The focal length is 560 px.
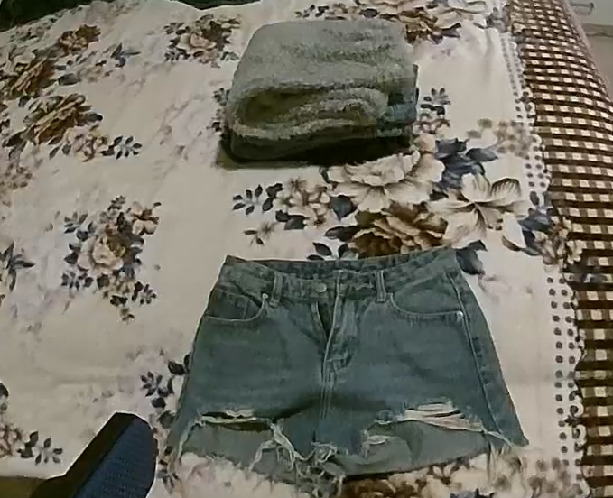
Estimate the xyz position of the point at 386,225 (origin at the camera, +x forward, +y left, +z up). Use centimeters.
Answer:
(85.7, -12.4, 3.7)

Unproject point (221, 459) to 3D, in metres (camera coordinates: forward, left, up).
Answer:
(0.716, 0.122, -0.285)

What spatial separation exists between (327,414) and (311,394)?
0.035 metres

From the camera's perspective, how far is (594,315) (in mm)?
721

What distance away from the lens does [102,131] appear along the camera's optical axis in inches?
42.84

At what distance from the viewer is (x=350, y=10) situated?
1.234 meters

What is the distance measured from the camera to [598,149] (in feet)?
2.887

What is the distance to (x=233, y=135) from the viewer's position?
931 mm

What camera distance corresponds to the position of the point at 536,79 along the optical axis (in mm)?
1003

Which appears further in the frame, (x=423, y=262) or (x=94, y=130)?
(x=94, y=130)

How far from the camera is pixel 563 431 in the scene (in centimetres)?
65.6

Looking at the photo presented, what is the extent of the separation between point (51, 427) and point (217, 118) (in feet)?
2.089

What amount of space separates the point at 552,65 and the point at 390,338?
0.696m

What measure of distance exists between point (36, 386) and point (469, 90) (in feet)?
3.077

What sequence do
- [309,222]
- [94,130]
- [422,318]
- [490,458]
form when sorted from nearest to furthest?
[490,458] → [422,318] → [309,222] → [94,130]

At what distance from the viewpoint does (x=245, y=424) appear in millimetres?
734

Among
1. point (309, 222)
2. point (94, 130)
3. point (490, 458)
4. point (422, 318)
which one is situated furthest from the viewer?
point (94, 130)

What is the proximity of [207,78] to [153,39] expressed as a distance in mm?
259

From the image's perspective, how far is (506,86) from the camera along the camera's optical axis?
1.000 meters

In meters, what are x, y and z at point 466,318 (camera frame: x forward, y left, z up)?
(0.746, -0.221, -0.098)

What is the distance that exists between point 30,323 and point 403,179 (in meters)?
0.676

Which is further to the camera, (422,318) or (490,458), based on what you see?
(422,318)
